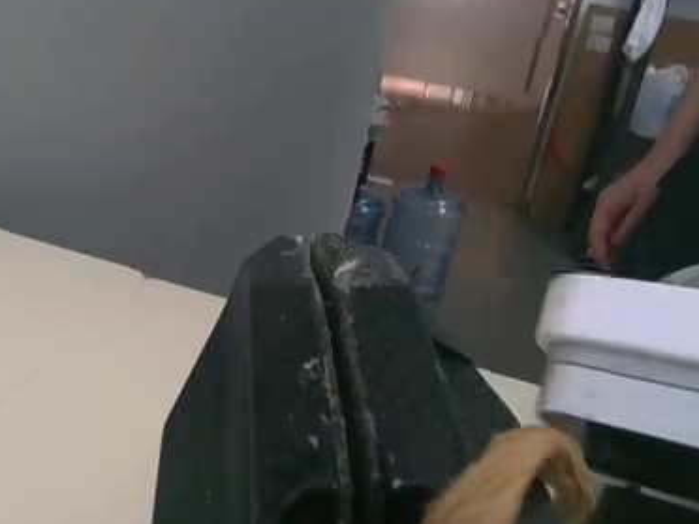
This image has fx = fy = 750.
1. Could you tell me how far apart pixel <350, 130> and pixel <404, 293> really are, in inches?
around 29.2 in
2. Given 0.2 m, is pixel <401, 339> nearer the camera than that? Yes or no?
yes
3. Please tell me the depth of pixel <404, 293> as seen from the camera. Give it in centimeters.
around 7.6 cm
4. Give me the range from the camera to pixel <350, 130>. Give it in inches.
around 31.7 in
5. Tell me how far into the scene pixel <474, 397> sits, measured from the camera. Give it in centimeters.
around 7.0 cm
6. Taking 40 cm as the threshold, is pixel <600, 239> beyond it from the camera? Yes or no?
yes
